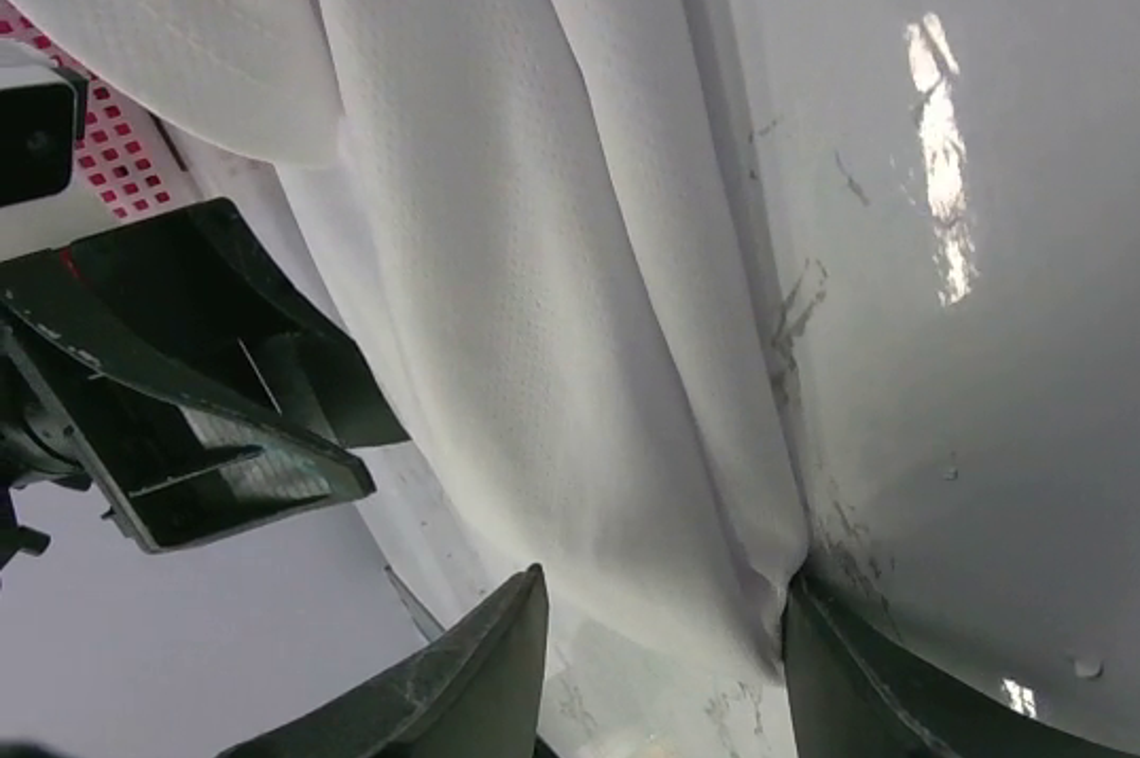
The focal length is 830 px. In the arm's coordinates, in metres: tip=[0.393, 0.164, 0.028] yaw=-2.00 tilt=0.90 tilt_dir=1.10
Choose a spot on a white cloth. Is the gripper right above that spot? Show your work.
White cloth: pixel (524, 248)
Where the gripper would land: (663, 589)
Offset right in the picture ~ -0.030 m
Offset up in the picture ~ 0.056 m
Picture right, in the arm's axes = (cos(yaw), sin(yaw)) = (cos(-2.00), sin(-2.00)) = (-0.416, -0.909)
Picture up, in the arm's axes = (-sin(yaw), cos(yaw)) = (0.909, -0.416)
Move = offset right * picture right + offset up * picture up = -0.030 * (-0.416, -0.909) + 0.056 * (0.909, -0.416) = (0.063, 0.004) m
New position = tip + move = (0.393, 0.164) + (0.063, 0.004) = (0.456, 0.168) m
Distance to move = sqrt(0.063**2 + 0.004**2) = 0.063 m
Lined up (within 0.02 m)? 0.063 >= 0.02, so no
